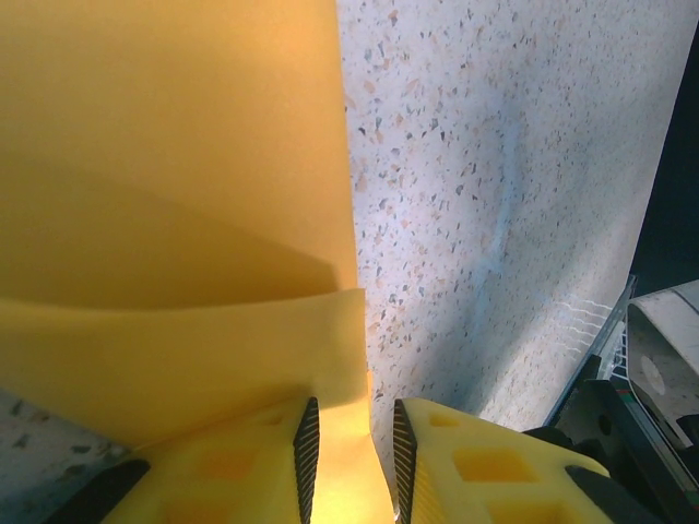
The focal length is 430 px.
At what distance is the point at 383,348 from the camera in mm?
119

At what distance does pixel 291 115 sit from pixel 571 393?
0.436 meters

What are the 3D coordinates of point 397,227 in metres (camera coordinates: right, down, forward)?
(0.012, -0.009, 0.108)

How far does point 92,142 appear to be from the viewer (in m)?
0.049

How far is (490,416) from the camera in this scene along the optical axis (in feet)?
0.721

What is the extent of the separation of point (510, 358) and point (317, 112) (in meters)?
0.188

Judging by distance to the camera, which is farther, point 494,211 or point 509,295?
point 509,295

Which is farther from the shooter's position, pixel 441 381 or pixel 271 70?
pixel 441 381

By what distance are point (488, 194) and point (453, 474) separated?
10.6 cm

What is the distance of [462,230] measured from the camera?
13.7 centimetres

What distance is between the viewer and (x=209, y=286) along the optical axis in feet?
0.214

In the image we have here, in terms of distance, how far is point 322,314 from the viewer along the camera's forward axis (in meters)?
0.085

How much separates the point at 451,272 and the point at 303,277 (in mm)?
73

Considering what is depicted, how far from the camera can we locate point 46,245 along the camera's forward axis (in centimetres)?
4.8

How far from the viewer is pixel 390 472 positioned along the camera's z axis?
14.3 centimetres

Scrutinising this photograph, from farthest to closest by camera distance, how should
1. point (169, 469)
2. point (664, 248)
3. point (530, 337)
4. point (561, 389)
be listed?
point (664, 248), point (561, 389), point (530, 337), point (169, 469)

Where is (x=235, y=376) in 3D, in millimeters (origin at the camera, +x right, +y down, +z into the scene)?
(-20, 20, 73)

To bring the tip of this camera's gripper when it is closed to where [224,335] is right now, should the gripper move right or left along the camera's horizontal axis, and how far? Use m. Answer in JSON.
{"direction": "left", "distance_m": 0.022}

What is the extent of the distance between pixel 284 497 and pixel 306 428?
18mm

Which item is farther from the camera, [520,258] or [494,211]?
[520,258]

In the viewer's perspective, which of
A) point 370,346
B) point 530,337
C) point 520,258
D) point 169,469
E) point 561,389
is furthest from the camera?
point 561,389

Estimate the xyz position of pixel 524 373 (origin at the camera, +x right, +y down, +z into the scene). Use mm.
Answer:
(104, 67, 252)

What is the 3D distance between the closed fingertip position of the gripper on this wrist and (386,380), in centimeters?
3.3

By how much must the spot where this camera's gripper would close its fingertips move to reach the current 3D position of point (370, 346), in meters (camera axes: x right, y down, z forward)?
(0.004, -0.012, 0.020)

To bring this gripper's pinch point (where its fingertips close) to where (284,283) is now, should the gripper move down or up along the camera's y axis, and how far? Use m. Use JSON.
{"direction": "up", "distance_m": 0.030}

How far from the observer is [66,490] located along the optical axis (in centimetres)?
6.1
